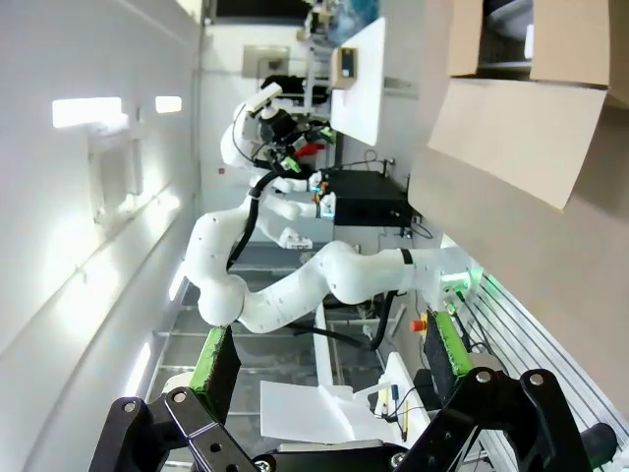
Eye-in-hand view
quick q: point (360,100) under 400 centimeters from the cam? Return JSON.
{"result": true}
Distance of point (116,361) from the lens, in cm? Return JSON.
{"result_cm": 238.0}
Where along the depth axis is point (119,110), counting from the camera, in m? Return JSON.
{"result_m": 2.322}
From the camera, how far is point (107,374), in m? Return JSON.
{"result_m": 2.226}
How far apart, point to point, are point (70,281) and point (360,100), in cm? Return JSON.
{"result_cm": 194.6}
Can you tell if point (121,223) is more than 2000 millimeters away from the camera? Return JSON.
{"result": true}
